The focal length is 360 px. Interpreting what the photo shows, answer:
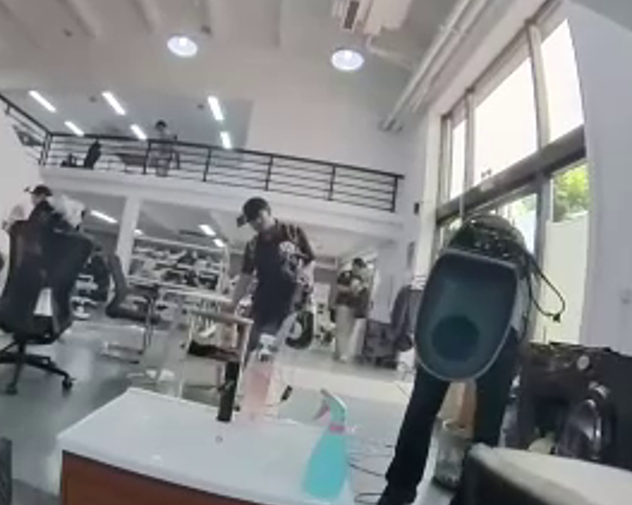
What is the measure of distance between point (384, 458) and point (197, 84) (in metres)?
8.37

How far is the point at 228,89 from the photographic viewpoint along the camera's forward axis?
26.152ft

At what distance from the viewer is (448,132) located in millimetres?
7062

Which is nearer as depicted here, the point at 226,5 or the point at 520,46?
the point at 520,46

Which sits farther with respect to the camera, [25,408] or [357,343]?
[357,343]

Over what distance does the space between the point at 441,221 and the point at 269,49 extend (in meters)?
5.59

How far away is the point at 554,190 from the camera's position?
12.714ft

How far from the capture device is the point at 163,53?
7.73 m

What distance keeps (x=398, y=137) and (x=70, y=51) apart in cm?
851.9

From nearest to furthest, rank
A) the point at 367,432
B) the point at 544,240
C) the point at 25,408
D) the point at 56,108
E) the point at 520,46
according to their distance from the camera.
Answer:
the point at 25,408 → the point at 367,432 → the point at 544,240 → the point at 520,46 → the point at 56,108

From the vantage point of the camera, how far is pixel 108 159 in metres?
8.05

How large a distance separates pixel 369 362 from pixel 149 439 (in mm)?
6416

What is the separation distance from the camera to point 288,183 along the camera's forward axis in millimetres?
8028

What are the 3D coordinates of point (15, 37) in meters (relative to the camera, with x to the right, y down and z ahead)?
(-7.561, -6.014, 6.698)

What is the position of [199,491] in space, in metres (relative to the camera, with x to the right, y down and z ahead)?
(-0.215, 0.493, 0.627)

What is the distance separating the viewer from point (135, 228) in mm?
7614

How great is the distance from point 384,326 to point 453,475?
4.88 metres

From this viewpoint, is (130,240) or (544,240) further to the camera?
(130,240)

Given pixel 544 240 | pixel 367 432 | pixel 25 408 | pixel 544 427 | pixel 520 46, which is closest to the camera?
pixel 25 408

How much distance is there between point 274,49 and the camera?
813.9cm

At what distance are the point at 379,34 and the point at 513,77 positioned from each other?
2.75 metres

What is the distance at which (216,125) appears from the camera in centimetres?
841.5

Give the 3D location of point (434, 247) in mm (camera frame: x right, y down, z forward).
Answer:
(2184, -93, 6807)
